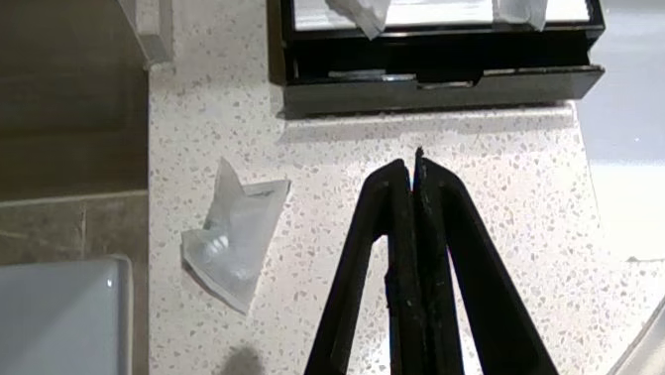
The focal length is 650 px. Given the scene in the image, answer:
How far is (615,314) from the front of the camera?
0.422 m

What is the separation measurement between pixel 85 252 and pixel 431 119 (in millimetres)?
420

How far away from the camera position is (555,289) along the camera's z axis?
42.8 centimetres

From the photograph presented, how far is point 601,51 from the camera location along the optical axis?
0.654m

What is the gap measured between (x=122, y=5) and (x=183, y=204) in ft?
0.437

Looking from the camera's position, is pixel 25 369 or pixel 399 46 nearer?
pixel 399 46

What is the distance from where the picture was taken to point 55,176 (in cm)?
65.6

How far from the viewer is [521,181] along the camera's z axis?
17.95 inches

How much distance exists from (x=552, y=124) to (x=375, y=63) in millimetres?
145

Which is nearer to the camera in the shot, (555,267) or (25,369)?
(555,267)

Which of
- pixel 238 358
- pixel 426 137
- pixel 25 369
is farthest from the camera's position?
pixel 25 369

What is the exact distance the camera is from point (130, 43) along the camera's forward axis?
451 mm

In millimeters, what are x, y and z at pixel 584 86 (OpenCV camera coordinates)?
(175, -70, 444)

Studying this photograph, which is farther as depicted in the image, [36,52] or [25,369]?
[25,369]

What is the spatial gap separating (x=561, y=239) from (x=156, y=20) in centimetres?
31.8

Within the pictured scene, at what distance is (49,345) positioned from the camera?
0.634 meters

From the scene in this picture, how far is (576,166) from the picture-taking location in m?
0.461

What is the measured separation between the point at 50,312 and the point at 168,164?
0.291 meters

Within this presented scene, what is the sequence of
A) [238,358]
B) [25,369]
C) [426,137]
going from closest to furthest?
[238,358] < [426,137] < [25,369]

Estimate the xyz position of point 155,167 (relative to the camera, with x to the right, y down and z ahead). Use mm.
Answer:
(-123, -14, 453)

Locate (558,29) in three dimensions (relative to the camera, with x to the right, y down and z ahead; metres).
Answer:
(0.149, -0.104, 0.421)

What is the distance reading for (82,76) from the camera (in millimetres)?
485

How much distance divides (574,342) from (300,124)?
24.1 cm
